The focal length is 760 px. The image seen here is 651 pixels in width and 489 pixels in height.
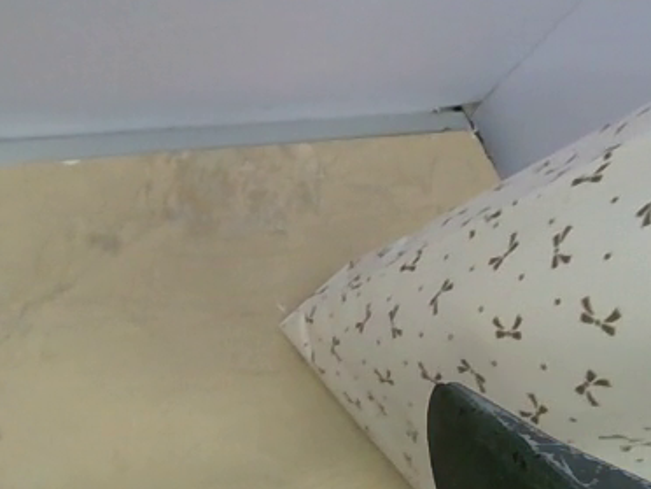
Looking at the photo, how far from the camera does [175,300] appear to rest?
0.51 meters

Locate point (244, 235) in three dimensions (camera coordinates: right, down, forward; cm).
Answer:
(-6.3, -0.6, 56.9)

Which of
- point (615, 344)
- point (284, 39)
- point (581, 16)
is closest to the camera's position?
point (615, 344)

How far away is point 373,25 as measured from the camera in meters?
0.60

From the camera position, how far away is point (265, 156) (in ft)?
2.03

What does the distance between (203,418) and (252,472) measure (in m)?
0.05

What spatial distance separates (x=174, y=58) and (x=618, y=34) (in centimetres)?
39.5

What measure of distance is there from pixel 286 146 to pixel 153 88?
0.13 m

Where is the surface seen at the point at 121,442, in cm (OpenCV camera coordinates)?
(-12.5, 12.0, 44.3)

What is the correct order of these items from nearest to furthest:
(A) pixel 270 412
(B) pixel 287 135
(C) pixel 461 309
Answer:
(C) pixel 461 309 → (A) pixel 270 412 → (B) pixel 287 135

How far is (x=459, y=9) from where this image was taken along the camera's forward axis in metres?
0.63

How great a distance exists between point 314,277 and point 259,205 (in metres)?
0.07

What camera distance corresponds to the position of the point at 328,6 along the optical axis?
0.55m

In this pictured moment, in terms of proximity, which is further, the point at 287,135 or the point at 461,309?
the point at 287,135

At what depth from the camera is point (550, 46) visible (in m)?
0.74

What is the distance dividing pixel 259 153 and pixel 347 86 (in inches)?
4.24

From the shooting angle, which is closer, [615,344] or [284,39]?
[615,344]

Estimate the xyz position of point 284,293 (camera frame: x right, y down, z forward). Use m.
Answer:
(-0.032, 0.037, 0.559)

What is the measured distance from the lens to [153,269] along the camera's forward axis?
516 mm

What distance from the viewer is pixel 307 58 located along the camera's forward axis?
0.60m

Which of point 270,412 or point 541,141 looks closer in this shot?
point 270,412

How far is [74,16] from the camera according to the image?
0.45 meters

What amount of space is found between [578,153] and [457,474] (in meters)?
0.22
